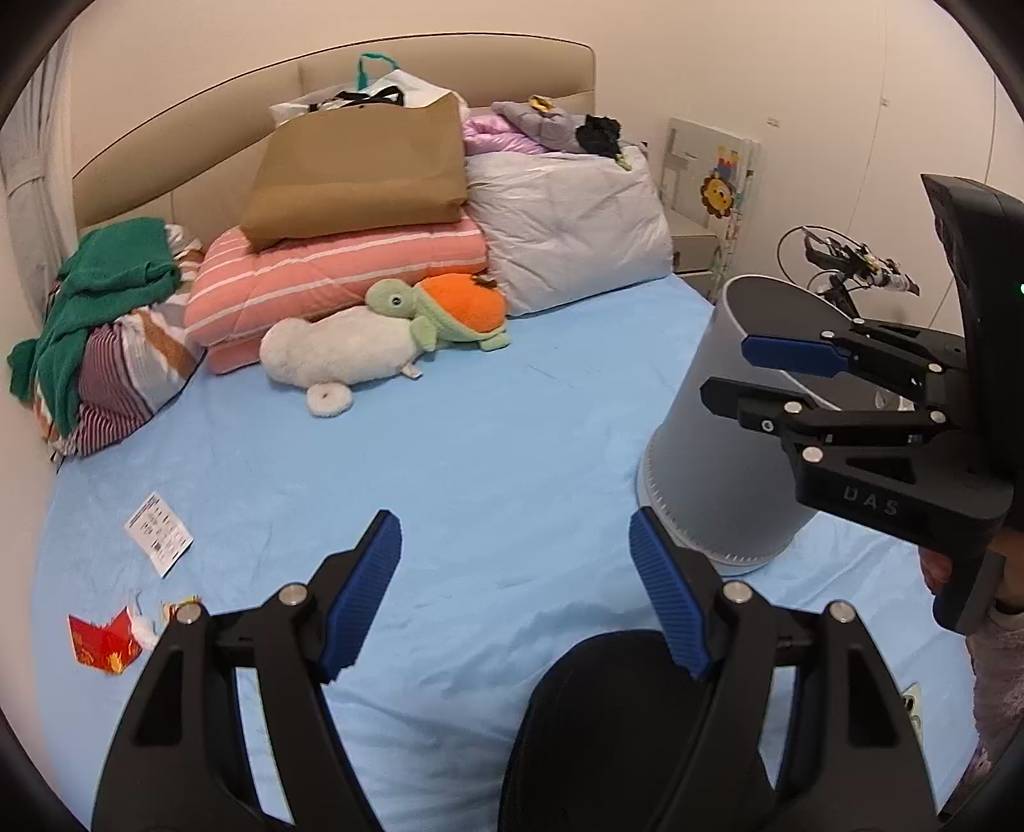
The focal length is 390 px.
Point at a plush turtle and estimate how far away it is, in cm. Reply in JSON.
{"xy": [449, 307], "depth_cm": 63.0}
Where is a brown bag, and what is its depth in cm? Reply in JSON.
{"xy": [368, 166], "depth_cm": 56.5}
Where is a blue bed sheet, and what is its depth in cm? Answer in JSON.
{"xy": [506, 457], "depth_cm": 53.0}
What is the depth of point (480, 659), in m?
0.35
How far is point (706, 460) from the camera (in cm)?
34.4
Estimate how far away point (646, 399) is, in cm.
60.9
